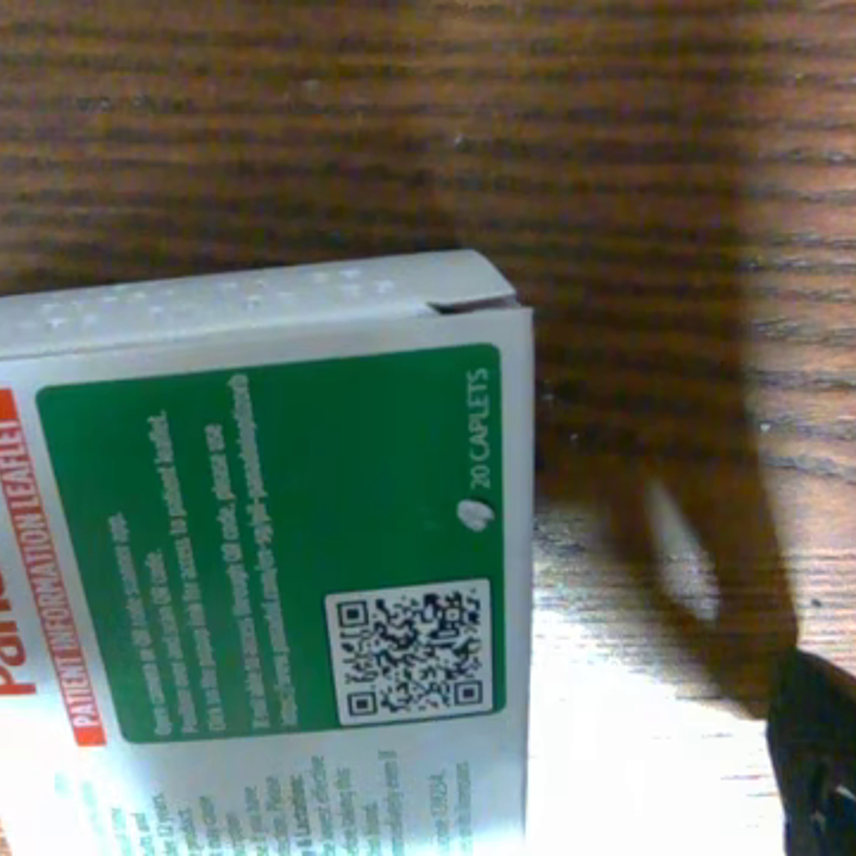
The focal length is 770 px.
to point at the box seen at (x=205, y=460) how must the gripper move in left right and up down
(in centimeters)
Translate 0.9 centimeters left and 4.4 centimeters up.
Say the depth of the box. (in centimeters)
That's 5.9 centimeters.
